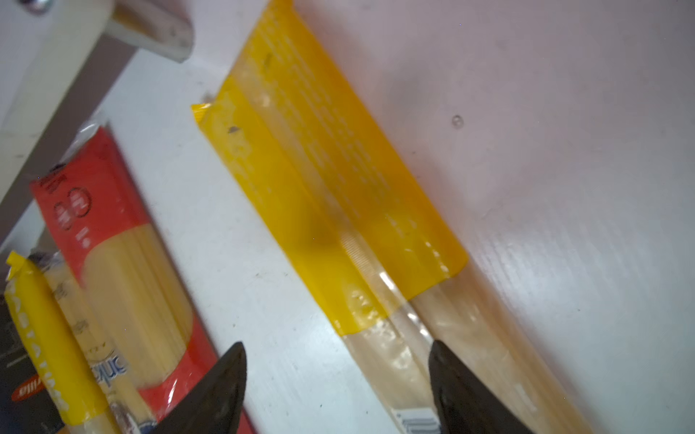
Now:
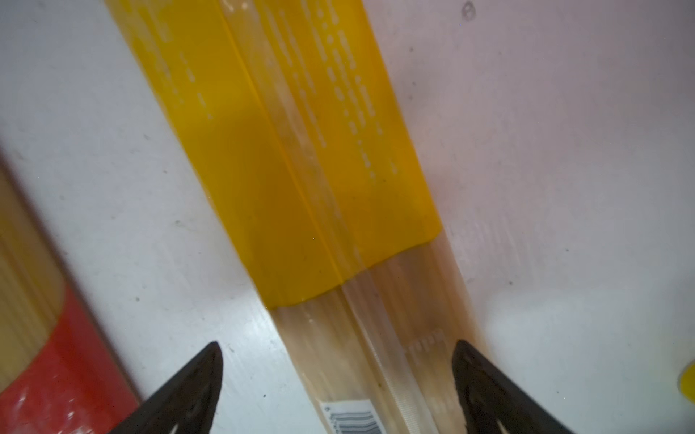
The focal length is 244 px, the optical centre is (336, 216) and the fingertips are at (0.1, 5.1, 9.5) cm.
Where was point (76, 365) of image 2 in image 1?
[200, 368]
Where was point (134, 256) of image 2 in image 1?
[231, 296]
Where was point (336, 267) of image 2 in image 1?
[382, 303]
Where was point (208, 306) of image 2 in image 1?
[279, 333]
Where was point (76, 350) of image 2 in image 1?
[199, 358]
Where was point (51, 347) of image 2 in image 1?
[187, 355]
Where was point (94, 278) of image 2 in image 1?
[208, 309]
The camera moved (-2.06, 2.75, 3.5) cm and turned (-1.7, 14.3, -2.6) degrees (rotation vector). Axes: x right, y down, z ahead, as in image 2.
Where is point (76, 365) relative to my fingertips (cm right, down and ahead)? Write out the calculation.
Same point in image 1: (200, 368)
Lens distortion: small, but non-square pixels can throw off triangulation
Estimated depth ≈ 13.0 cm
Right of the camera ≈ -13.9 cm
Down from the camera ≈ 7.4 cm
From the fingertips = (right, down, depth) - fingertips = (-13.9, 7.4, 13.0) - (0.1, 5.1, 9.5) = (-14.0, 2.3, 3.5) cm
Would the fingertips close on that exact spot? no
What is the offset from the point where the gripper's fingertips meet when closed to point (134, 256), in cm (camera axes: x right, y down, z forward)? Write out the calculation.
Same point in image 1: (231, 296)
Lens distortion: small, but non-square pixels can throw off triangulation
Estimated depth ≈ 12.7 cm
Right of the camera ≈ -10.5 cm
Down from the camera ≈ 1.9 cm
From the fingertips = (right, down, depth) - fingertips = (-10.5, 1.9, 12.7) - (0.1, 5.1, 9.5) = (-10.6, -3.2, 3.2) cm
Would the fingertips close on that exact spot? no
